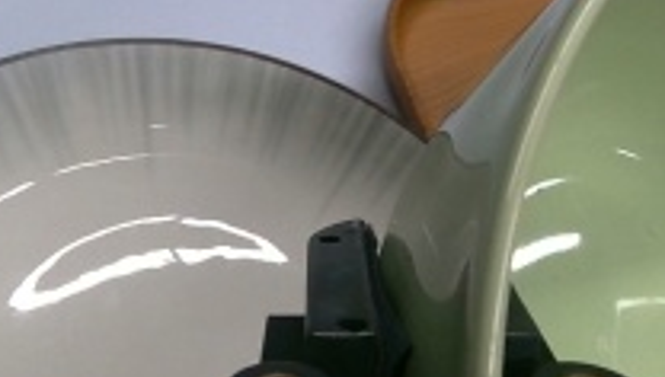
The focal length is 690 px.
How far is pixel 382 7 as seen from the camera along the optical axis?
226 millimetres

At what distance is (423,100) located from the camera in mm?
214

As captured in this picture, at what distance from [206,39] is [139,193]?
0.055 m

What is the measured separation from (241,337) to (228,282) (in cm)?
1.4

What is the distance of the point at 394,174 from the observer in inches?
7.15

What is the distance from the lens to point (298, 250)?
7.09 inches

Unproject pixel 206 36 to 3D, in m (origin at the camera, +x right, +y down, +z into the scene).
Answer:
(-0.037, -0.044, 0.204)

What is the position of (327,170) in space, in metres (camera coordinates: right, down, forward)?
(-0.001, -0.004, 0.183)

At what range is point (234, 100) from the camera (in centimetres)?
17.6

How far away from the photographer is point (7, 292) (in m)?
0.157

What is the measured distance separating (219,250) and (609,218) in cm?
9.2

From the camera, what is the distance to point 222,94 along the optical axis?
0.175 metres

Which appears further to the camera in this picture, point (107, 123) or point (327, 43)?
point (327, 43)

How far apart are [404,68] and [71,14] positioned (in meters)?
0.096

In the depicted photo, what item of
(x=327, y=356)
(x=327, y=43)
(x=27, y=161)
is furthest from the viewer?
(x=327, y=43)

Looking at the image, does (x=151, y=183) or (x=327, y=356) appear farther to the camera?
(x=151, y=183)

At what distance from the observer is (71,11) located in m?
0.197

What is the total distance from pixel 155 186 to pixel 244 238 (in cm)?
2.6

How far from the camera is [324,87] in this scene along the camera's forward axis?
17.6cm

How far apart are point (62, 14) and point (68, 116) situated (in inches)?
1.77

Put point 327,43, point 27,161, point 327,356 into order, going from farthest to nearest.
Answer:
point 327,43 > point 27,161 > point 327,356

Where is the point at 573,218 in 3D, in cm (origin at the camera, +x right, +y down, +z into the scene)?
(4.6, 0.6, 13.2)

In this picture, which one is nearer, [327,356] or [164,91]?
[327,356]
